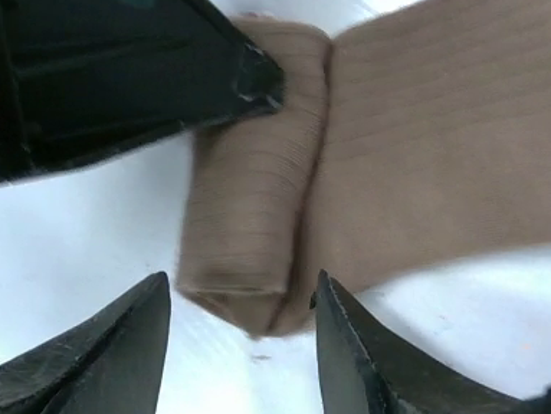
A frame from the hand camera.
1. How far does the camera sit from the point at (194, 397)? A rough figure will do. Tell me briefly.
About 205 millimeters.
2. Which is further off, the point at (170, 385) or the point at (19, 12)? Tell me briefly.
the point at (170, 385)
3. How far back from the lens is the point at (302, 322)? A rough figure will do. Answer in a sentence.
It's 185 millimeters away.
4. If you measured from the camera, would the point at (263, 66) or the point at (58, 371) be closer? Tell me briefly.
The point at (58, 371), it seems.
5. How far does the point at (341, 45) lie from the point of view of this shot? A rough figure will do. Answer in a sentence.
The camera is 179 millimeters from the point at (341, 45).
6. Q: distance between the point at (302, 322) and the point at (263, 66)? A rough figure will do. Tell me briefly.
Approximately 82 millimeters.
